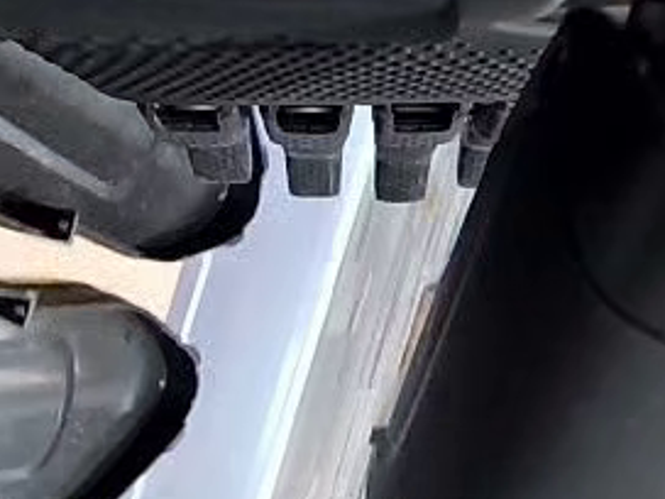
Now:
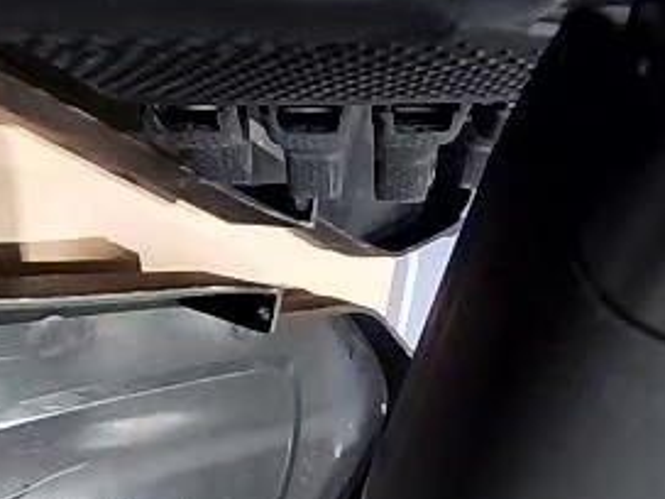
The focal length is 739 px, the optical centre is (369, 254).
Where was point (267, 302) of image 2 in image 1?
[23, 302]
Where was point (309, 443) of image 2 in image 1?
[81, 411]
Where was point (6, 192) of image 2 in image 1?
out of view
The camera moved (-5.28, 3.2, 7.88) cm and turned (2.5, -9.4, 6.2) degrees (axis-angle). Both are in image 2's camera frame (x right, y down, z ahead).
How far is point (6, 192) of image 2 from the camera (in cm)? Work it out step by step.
In image 1: out of view, so can't triangulate
Depth ≈ 24.0 cm
